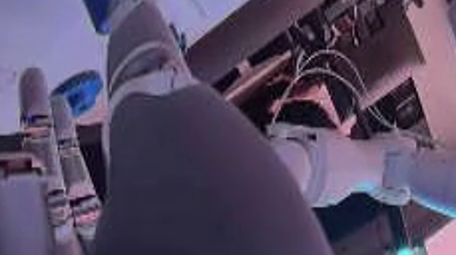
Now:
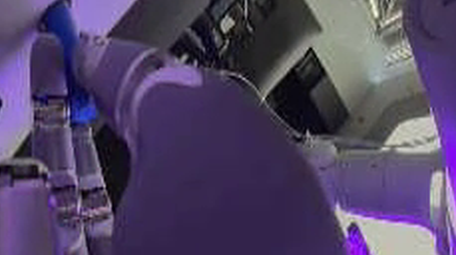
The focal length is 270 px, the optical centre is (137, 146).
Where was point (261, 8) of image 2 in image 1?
[369, 25]
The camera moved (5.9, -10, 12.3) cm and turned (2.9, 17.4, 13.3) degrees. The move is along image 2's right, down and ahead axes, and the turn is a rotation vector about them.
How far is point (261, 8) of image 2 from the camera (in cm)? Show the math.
In image 1: (369, 25)
Lens distortion: too large to triangulate
Depth by eye: about 128.7 cm
